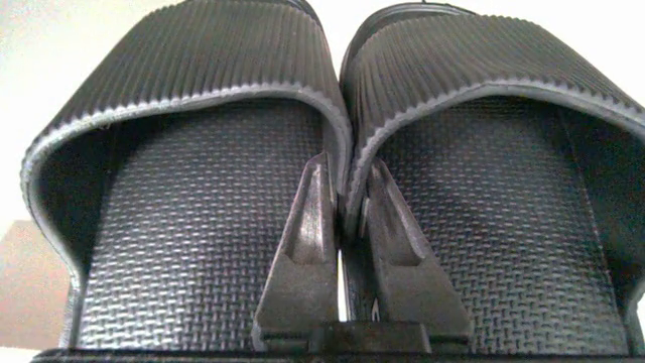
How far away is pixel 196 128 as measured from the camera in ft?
0.475

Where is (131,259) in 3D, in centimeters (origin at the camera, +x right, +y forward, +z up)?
(-7.0, 12.2, -2.9)

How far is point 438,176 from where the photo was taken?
14.7cm

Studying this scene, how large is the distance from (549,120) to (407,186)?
0.078 metres

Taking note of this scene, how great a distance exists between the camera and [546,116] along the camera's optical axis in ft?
0.515

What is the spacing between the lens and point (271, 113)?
0.499ft

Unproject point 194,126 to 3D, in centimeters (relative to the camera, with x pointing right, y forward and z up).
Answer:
(-5.6, 14.5, 2.4)

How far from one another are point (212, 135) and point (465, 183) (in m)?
0.114

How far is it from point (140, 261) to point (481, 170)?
5.76 inches

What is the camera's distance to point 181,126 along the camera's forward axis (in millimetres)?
144

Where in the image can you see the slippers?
[202, 251]

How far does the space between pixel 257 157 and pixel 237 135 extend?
0.014m

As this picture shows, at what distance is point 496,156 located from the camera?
152 mm

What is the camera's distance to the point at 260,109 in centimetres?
15.2

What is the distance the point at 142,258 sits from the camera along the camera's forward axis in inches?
4.78
